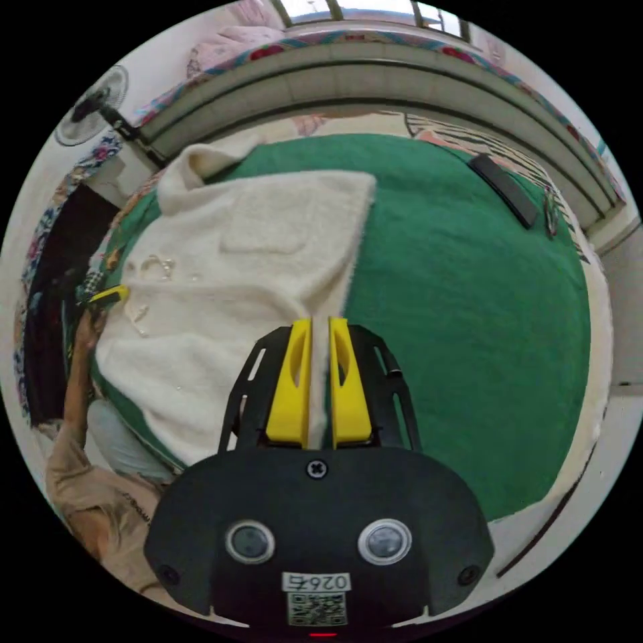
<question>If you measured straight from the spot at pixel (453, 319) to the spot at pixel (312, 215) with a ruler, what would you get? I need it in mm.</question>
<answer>244</answer>
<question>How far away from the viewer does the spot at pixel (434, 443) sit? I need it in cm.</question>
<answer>19</answer>
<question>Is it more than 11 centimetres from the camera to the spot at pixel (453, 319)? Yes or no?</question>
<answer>yes</answer>
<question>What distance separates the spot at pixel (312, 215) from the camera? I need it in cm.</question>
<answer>25</answer>
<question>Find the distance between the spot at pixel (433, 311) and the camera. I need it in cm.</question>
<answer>22</answer>
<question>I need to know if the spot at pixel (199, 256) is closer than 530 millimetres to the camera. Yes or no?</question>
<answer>yes</answer>
